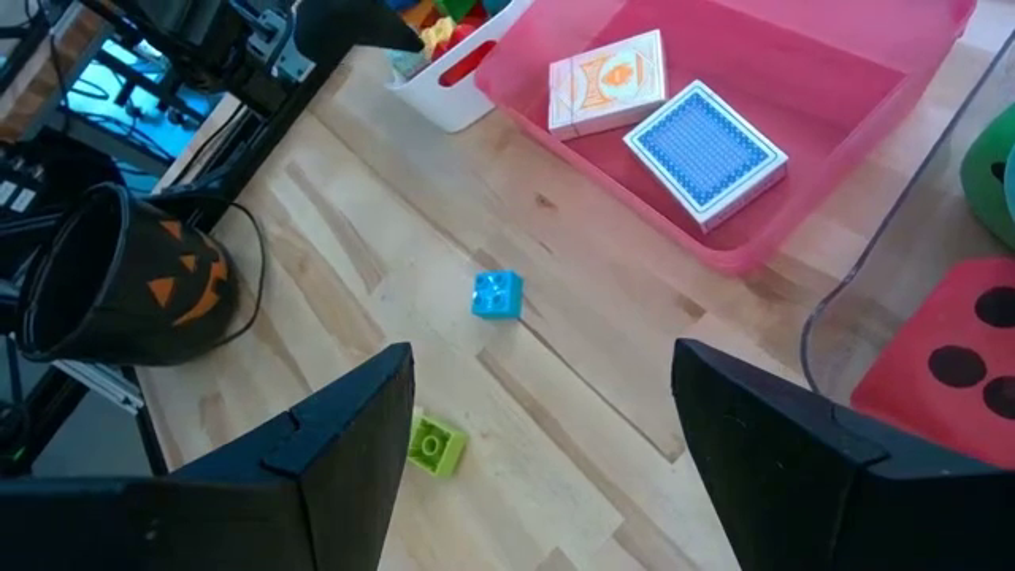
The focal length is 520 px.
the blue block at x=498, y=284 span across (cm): 3.7
